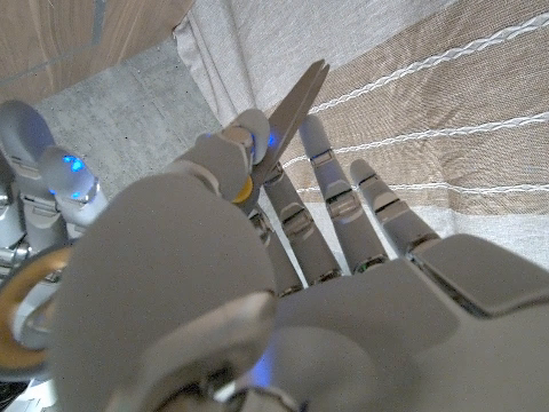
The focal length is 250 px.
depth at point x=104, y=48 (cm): 59.2
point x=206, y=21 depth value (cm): 65.8
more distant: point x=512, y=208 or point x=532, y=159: point x=512, y=208
